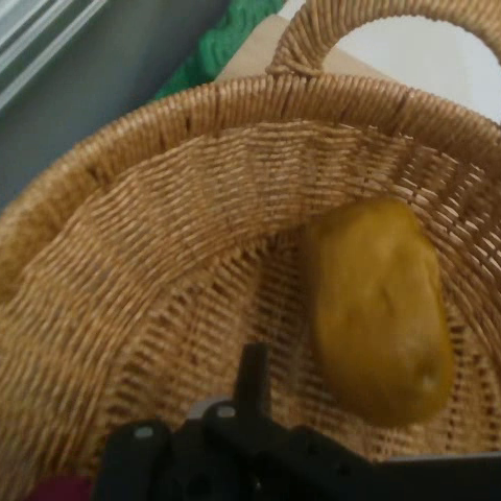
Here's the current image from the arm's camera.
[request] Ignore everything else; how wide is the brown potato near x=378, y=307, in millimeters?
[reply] 55
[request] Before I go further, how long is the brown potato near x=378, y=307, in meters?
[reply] 0.097
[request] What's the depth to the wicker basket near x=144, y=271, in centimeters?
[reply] 27.4
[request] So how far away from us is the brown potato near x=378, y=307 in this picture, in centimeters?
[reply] 25.2
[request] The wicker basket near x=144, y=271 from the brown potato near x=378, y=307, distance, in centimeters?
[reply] 10.2
